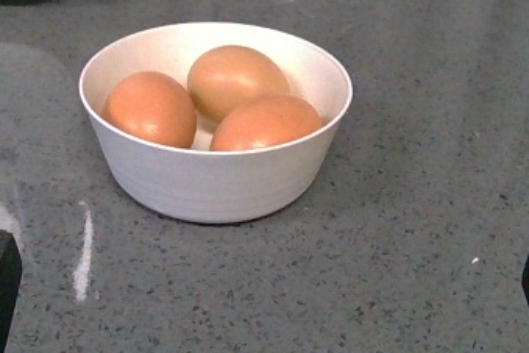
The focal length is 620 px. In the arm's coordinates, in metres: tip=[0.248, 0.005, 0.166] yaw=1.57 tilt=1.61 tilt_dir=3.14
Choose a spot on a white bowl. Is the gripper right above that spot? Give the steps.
White bowl: at (209, 181)
Spot straight below the gripper: below the image
Error right in the image ~ -0.009 m
Error up in the image ~ 0.117 m
Image right, in the arm's axes = (cos(yaw), sin(yaw)) = (cos(1.57), sin(1.57)) = (0.001, 1.000)
Image up, in the arm's axes = (-sin(yaw), cos(yaw)) = (-1.000, 0.001)
Move = error right * image right + error up * image up = -0.009 * (0.001, 1.000) + 0.117 * (-1.000, 0.001) = (-0.117, -0.009) m
Target = tip + move = (0.248, 0.005) + (-0.117, -0.009) = (0.131, -0.004) m
Length of the move = sqrt((-0.117)**2 + (-0.009)**2) = 0.117 m
Lined up (within 0.02 m)? 0.117 >= 0.02, so no
